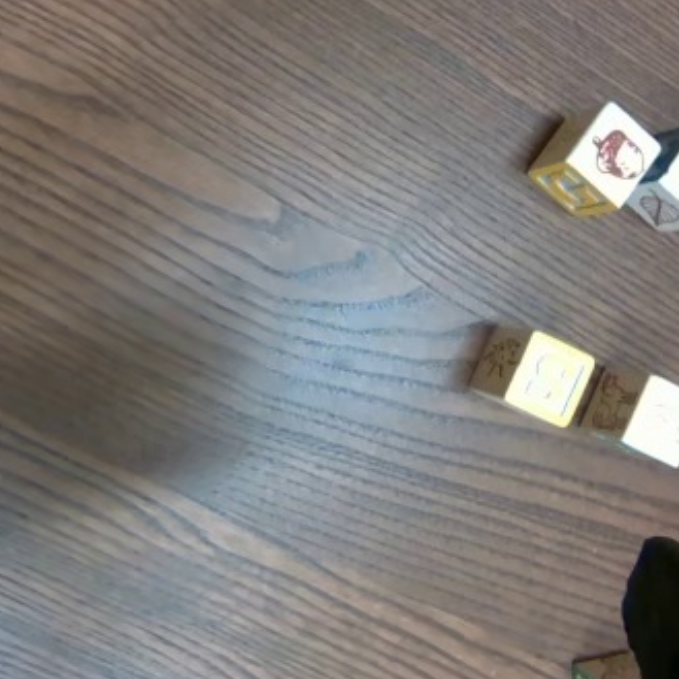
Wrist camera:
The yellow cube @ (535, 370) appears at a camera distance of 26.1 cm.
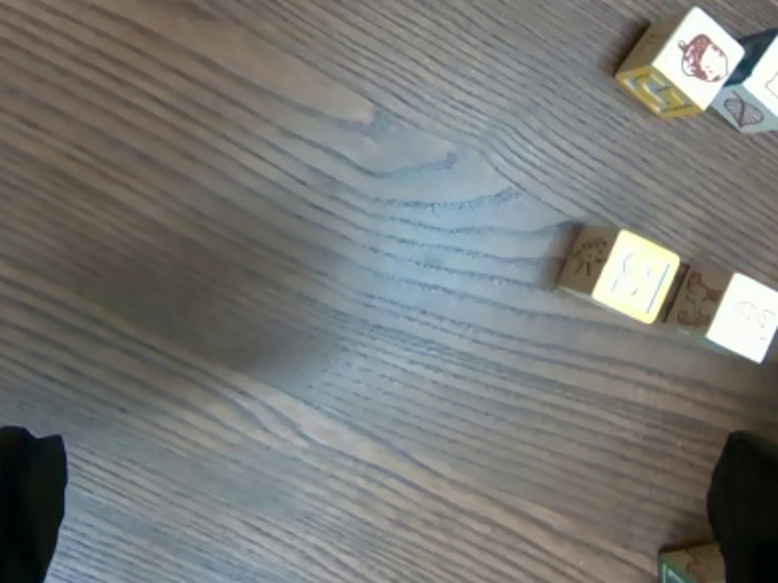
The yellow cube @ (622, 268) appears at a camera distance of 26.0 cm.
